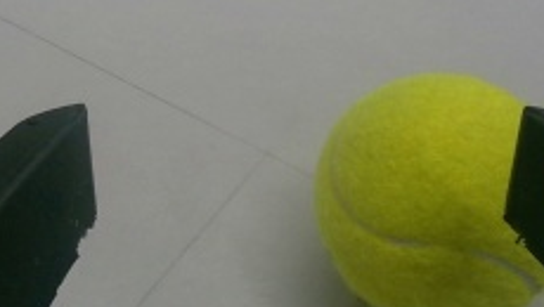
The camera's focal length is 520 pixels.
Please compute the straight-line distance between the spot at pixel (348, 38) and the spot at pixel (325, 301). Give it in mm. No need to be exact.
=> 124 millimeters
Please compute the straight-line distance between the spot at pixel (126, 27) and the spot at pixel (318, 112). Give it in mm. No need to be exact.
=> 112 millimeters
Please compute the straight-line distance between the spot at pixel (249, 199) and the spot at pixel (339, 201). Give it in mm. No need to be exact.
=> 63 millimeters
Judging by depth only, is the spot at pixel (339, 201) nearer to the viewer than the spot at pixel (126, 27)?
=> yes
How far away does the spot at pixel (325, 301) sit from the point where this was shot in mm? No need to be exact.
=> 164 millimeters
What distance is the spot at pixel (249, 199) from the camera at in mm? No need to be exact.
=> 188 millimeters
